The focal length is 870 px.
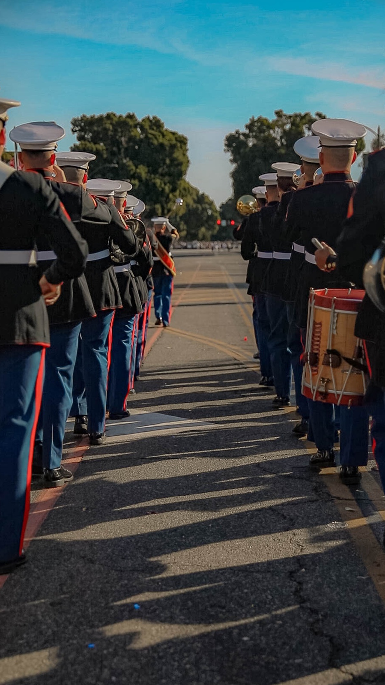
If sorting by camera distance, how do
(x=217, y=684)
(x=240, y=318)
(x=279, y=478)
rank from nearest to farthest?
(x=217, y=684) → (x=279, y=478) → (x=240, y=318)

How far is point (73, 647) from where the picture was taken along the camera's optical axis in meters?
3.39

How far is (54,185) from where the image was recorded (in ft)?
18.7

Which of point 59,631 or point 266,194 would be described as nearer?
point 59,631

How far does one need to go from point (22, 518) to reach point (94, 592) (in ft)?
1.81

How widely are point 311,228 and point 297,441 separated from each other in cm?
182

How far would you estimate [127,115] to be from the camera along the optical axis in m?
79.4

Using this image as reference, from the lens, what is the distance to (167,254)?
14.4 meters

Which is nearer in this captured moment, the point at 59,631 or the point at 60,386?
the point at 59,631

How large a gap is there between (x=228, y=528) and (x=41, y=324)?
1548mm

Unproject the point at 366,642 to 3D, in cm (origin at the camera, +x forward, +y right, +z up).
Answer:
(345, 69, -119)

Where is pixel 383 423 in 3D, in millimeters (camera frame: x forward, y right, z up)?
(4597, 1003, -426)

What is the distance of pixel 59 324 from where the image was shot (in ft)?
19.5

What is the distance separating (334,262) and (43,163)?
188cm

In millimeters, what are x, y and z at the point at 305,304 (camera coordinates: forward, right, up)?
(6129, 796, 267)

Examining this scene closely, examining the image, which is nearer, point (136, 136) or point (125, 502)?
point (125, 502)

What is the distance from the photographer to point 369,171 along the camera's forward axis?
3.63 m

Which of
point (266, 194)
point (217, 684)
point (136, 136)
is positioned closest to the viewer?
point (217, 684)

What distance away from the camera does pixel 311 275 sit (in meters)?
6.11

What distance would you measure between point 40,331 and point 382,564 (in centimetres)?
203

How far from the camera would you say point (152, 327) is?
1669 centimetres

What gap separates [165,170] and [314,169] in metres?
70.7

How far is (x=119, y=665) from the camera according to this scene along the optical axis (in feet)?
10.7
